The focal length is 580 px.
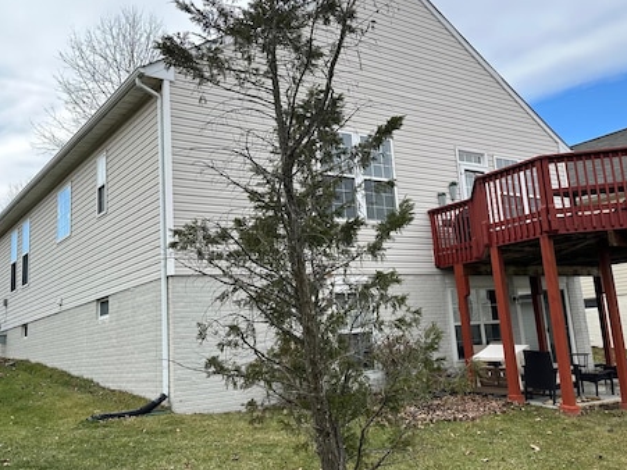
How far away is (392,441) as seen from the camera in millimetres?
3939

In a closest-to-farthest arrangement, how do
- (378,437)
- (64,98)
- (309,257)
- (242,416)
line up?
(309,257) < (378,437) < (242,416) < (64,98)

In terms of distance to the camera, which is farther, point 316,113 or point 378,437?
point 378,437

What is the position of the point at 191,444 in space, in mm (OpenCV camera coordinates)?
(-1464, 2521, 7222)

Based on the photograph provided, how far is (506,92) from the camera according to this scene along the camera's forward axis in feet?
46.5

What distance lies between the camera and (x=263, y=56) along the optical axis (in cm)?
461

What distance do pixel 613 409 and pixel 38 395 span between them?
9836mm

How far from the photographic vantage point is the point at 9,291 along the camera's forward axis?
18525 mm

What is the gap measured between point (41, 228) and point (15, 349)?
167 inches

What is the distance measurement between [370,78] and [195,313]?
20.4 ft

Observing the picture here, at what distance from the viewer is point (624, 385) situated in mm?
8465

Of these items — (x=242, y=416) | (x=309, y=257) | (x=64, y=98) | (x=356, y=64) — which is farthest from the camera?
(x=64, y=98)

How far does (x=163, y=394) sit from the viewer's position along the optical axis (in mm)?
9124

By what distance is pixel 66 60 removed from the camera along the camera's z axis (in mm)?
22043

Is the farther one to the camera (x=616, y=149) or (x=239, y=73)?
(x=616, y=149)

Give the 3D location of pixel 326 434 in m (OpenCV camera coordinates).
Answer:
(0.09, 1.32, 3.91)

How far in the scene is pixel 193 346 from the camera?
9.24 m

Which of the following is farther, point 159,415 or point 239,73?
point 159,415

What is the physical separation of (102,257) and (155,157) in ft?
10.1

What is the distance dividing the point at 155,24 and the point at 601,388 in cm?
1943

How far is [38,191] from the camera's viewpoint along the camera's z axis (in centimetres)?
1508

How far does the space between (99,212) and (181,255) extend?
414cm

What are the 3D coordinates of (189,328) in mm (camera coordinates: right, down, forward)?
(-1893, 1440, 9156)
